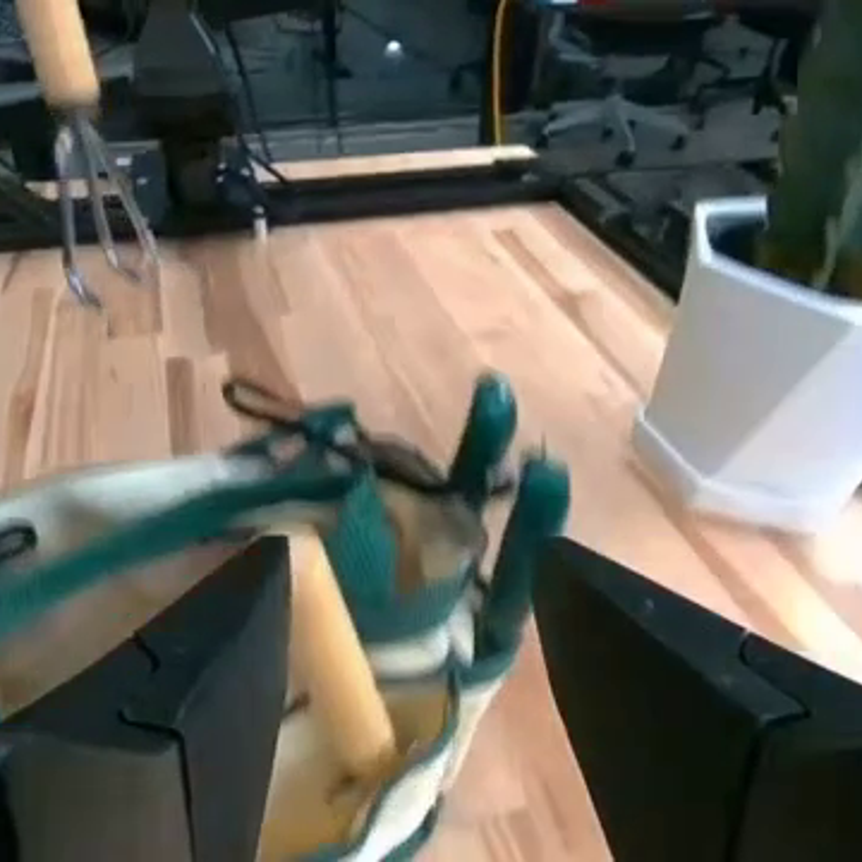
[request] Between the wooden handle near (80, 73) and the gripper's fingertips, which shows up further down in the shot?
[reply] In the shot, the gripper's fingertips appear further down.
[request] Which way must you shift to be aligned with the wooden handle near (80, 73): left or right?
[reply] Left, judging by the image.
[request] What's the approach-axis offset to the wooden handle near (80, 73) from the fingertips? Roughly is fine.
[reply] 0.15 m or so.
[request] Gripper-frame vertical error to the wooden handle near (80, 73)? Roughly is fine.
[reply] About 0.08 m up.
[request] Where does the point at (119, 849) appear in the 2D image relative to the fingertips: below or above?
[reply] The point at (119, 849) appears below the fingertips in the 2D image.
